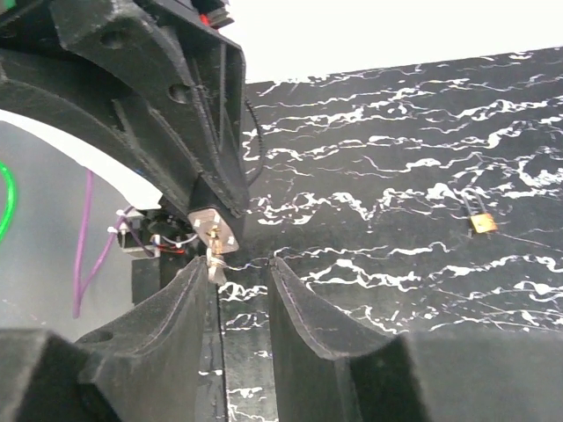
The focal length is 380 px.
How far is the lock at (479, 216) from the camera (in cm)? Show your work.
True span: about 7.5 cm
Opposite edges: (465, 188), (487, 232)
Span in the image = sqrt((487 - 465)^2 + (232 - 188)^2) = 49 px
Distance = focal length * true span / span in the image = 380 * 7.5 / 49 = 58.2 cm
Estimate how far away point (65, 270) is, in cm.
57.4
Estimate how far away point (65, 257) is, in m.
0.582
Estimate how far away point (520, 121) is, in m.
0.629
